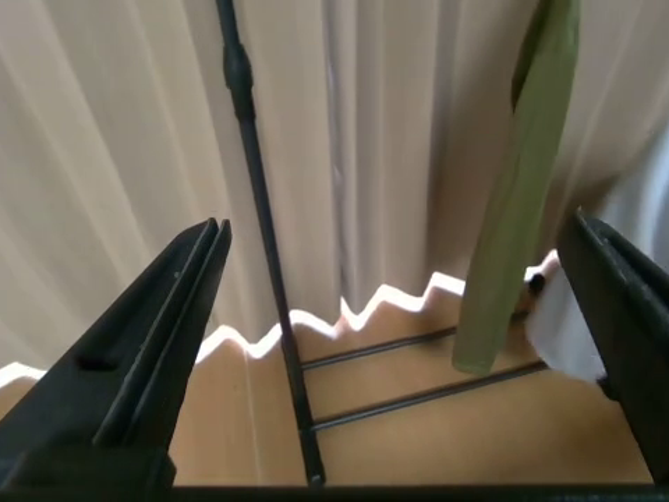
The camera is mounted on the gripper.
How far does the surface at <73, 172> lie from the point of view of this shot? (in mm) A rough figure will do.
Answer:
850 mm.
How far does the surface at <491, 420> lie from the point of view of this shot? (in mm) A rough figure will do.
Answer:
1058 mm.
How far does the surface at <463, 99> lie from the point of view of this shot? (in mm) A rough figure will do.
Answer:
901 mm.
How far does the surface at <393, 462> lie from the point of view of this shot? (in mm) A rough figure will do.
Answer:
1006 mm.
